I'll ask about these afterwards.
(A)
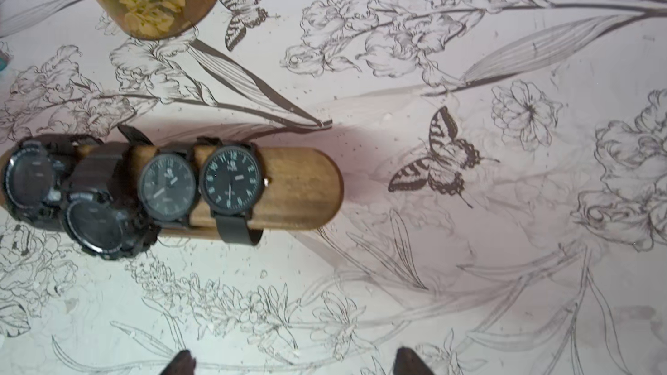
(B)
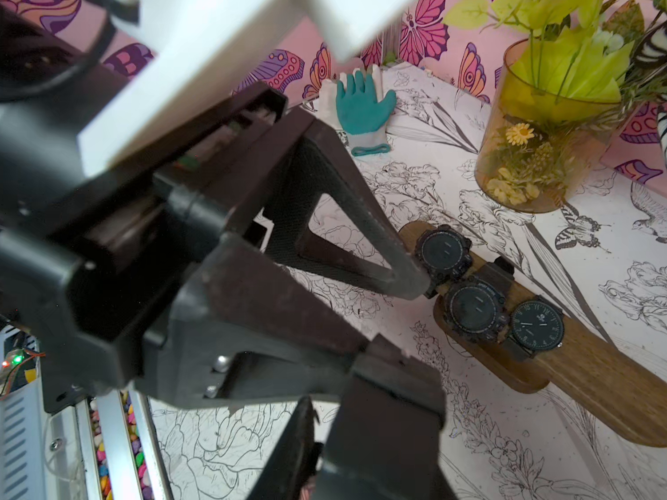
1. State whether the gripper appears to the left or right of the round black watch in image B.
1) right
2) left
2
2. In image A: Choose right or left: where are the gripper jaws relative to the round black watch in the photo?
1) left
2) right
2
